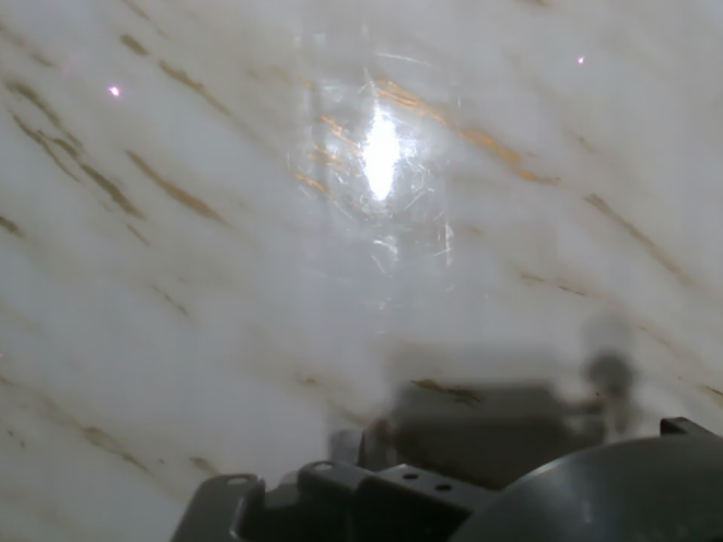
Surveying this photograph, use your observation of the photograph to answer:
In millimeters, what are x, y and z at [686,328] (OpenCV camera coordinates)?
(202, 36, 418)

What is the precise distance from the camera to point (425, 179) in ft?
1.39

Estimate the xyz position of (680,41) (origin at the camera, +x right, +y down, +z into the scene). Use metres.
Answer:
(0.196, -0.142, 0.415)

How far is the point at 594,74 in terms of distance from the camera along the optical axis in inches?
16.45

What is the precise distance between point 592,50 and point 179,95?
0.843 ft

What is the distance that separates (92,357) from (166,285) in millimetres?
65

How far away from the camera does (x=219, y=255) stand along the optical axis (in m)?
0.43

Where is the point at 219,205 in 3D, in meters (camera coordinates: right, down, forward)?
(-0.089, -0.041, 0.430)

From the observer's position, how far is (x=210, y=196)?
430 millimetres

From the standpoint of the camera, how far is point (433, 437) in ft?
1.40

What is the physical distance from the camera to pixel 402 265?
1.398 feet

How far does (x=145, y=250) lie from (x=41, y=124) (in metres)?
0.10

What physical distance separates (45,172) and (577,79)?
335 millimetres

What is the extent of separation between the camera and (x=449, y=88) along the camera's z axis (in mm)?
422

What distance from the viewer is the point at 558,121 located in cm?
41.9

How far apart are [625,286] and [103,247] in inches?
12.89

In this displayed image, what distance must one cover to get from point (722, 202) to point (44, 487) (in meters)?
0.46

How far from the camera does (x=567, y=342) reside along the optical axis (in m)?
0.42
